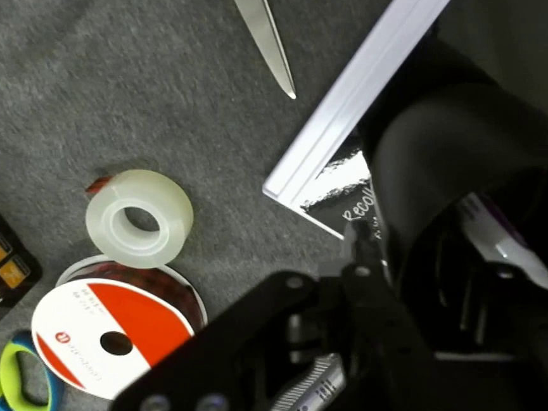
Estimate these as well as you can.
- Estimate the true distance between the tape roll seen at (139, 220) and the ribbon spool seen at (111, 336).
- Approx. 8.0 cm
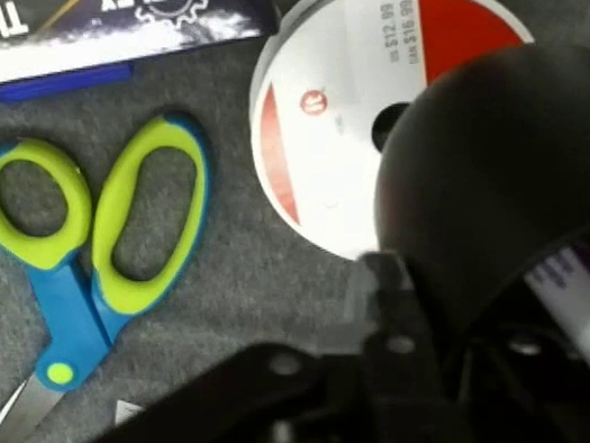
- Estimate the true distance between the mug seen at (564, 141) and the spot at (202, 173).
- Approx. 16.9 cm
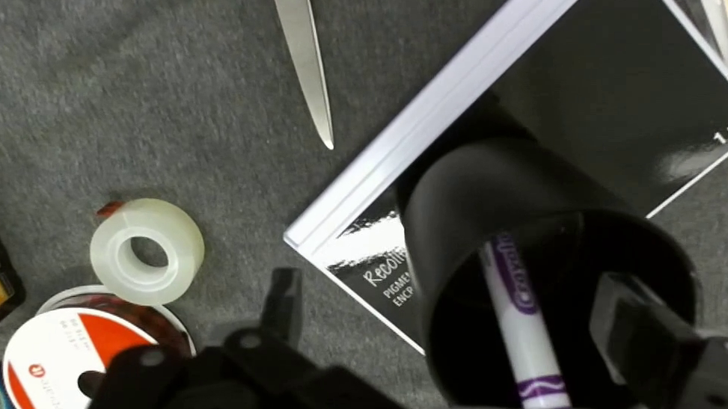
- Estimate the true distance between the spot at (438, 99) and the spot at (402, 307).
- Approx. 11.2 cm
